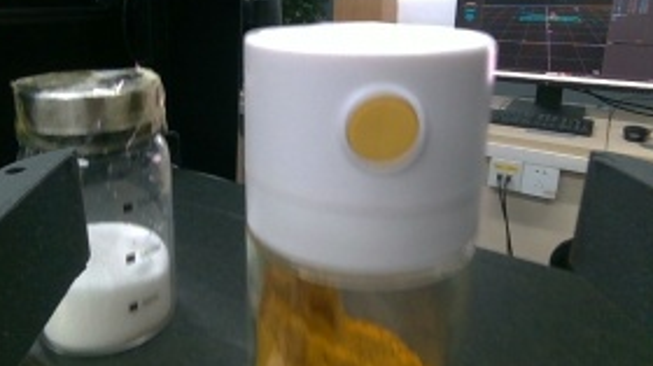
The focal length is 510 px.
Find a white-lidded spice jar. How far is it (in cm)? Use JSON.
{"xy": [369, 213], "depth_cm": 11.4}
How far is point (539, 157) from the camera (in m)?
1.323
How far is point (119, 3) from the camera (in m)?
1.634
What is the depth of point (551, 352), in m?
0.444
